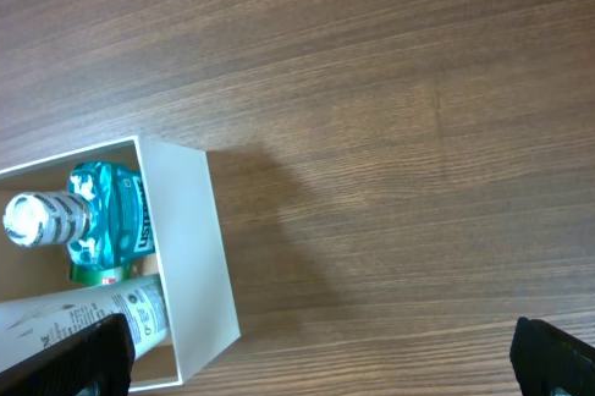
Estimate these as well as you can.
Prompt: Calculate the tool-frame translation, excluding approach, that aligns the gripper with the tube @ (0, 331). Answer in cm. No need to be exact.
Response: 17cm to the left and 8cm down

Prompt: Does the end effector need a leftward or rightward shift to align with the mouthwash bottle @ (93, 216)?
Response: Left

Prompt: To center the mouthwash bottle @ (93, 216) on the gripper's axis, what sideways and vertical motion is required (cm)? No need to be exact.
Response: 16cm to the left and 5cm down

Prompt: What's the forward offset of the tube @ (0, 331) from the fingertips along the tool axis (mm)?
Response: Around 83mm

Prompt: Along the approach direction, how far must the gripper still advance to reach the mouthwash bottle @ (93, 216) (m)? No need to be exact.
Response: Around 0.15m

